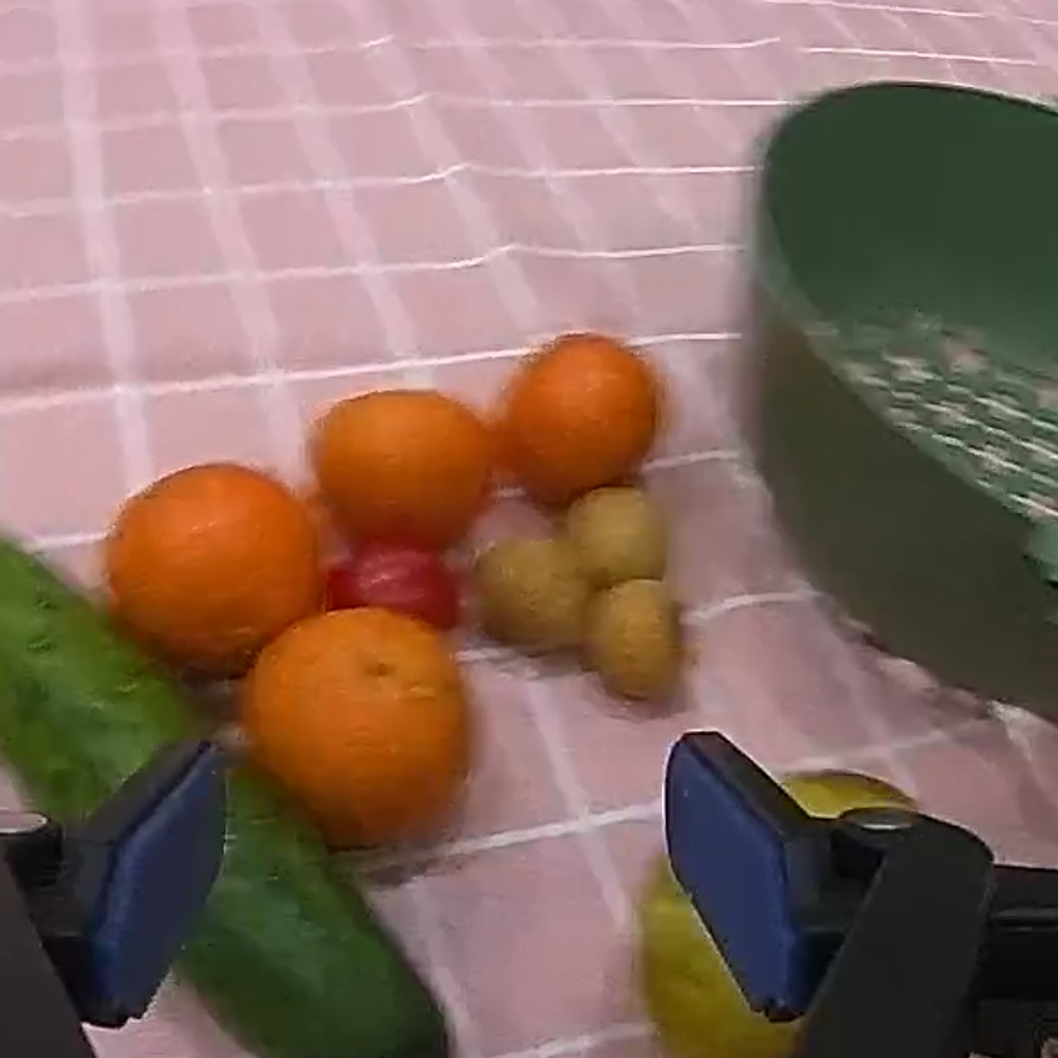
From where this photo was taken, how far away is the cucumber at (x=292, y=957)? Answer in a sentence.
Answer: Seen from the camera, the cucumber at (x=292, y=957) lies at a depth of 20.7 cm.
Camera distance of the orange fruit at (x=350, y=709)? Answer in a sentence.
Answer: Relative to the camera, the orange fruit at (x=350, y=709) sits at a depth of 23.7 cm.
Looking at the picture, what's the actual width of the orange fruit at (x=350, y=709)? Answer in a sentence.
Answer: Measured across, the orange fruit at (x=350, y=709) comes to 4.1 cm.
